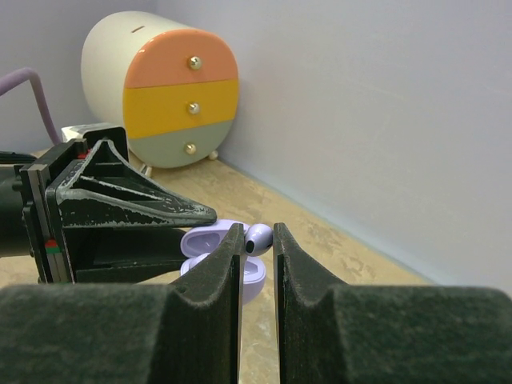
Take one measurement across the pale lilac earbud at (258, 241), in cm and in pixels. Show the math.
Real size ~ 1.5 cm
Opposite edges: (258, 224), (258, 255)
Size in the image = 255 - 224 = 31 px
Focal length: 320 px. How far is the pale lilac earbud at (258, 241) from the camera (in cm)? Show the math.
Depth = focal length * real size / size in the image = 320 * 1.5 / 31 = 15.5 cm
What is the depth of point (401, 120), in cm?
46.7
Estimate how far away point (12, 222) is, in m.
0.174
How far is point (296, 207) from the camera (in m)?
0.591
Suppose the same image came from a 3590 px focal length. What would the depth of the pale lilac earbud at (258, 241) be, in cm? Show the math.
Depth = focal length * real size / size in the image = 3590 * 1.5 / 31 = 173.7 cm
